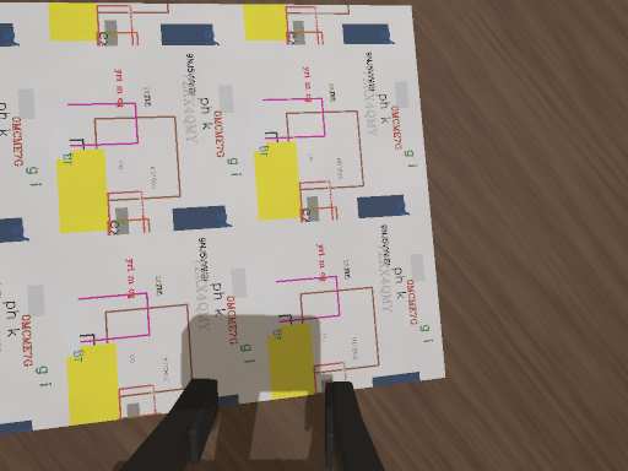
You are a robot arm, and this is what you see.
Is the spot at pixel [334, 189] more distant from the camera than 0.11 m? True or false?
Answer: true
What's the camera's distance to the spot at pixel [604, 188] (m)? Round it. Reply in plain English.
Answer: Around 0.25 m.
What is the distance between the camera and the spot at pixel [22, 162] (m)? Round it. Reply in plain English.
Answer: 0.20 m from the camera.
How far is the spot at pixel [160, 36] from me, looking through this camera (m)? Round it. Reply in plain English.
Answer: That's 0.22 m.
